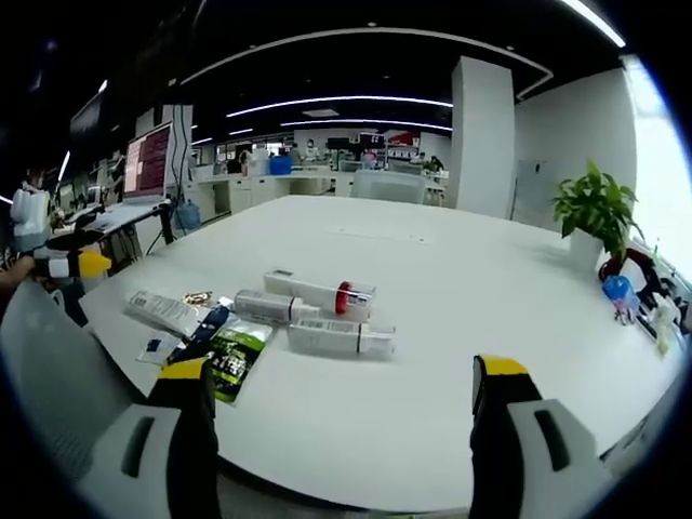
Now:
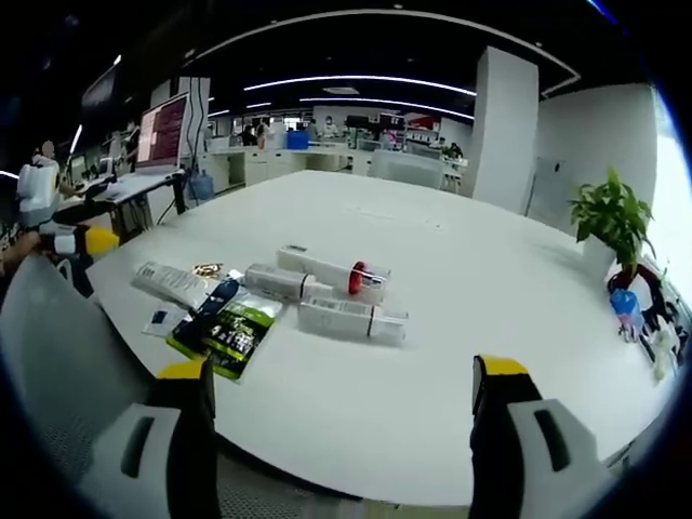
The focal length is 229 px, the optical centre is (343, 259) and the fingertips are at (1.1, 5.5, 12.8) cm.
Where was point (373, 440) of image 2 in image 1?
[369, 452]
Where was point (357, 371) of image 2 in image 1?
[349, 387]
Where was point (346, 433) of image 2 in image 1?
[342, 447]
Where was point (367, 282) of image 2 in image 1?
[353, 301]
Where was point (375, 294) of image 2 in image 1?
[362, 312]
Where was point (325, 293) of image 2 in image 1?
[313, 314]
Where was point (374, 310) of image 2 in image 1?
[362, 327]
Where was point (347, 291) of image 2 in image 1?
[334, 311]
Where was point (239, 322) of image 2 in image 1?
[231, 347]
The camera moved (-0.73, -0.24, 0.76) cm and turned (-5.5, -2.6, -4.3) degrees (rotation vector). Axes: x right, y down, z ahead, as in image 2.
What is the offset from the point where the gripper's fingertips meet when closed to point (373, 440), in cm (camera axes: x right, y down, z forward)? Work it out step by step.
Same point in image 1: (369, 452)
Lens distortion: too large to triangulate
Depth ≈ 14.0 cm
Right of the camera ≈ 2.4 cm
Down from the camera ≈ 14.7 cm
Offset = (right, down, depth) − fingertips = (2.4, 14.7, 14.0) − (1.1, 5.5, 12.8) = (1.3, 9.2, 1.2) cm
Between the fingers? no
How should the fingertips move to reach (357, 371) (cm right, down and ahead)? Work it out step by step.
Same point in image 1: (349, 387)
Lens distortion: too large to triangulate
Depth ≈ 20.3 cm
Right of the camera ≈ 1.3 cm
Down from the camera ≈ 10.9 cm
Offset = (right, down, depth) − fingertips = (1.3, 10.9, 20.3) − (1.1, 5.5, 12.8) = (0.2, 5.4, 7.5) cm
Between the fingers? no
